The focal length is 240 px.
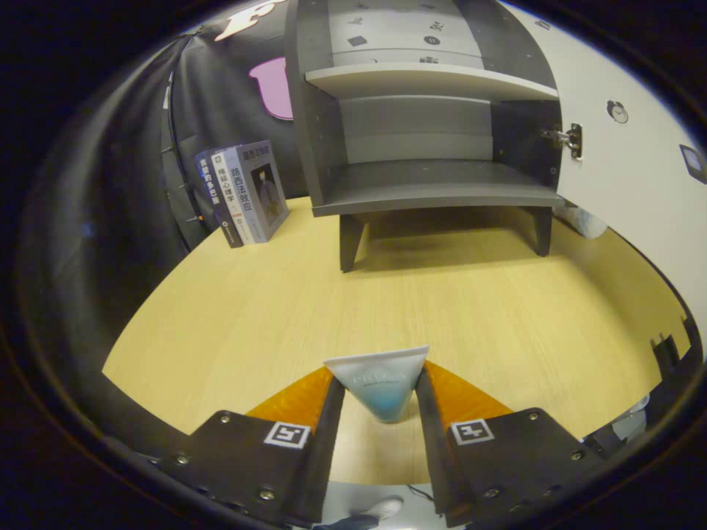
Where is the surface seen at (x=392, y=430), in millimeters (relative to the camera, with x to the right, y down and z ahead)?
(28, 157, 152)

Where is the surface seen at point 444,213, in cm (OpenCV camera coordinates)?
(19.6, -13.3, 49.1)

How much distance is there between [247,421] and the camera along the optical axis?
0.068m

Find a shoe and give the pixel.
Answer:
(375, 509)

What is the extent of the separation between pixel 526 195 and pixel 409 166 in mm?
232

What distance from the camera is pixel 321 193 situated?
0.268 metres

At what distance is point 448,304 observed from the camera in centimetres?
26.6

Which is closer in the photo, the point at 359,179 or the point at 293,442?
the point at 293,442

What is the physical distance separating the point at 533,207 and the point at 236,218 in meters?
0.563

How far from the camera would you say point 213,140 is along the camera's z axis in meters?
0.572

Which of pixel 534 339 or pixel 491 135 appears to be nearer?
pixel 534 339

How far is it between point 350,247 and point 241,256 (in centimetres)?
26.6

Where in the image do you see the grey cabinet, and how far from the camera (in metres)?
[431, 188], 0.281 metres

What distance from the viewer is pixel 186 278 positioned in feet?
1.474

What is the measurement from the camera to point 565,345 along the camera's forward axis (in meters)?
0.170

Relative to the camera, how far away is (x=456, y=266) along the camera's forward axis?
325 mm

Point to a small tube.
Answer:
[379, 386]

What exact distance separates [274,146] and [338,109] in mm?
294

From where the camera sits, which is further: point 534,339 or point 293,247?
point 293,247

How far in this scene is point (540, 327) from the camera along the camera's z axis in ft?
0.661

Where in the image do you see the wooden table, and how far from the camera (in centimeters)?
(258, 316), 30.6 centimeters
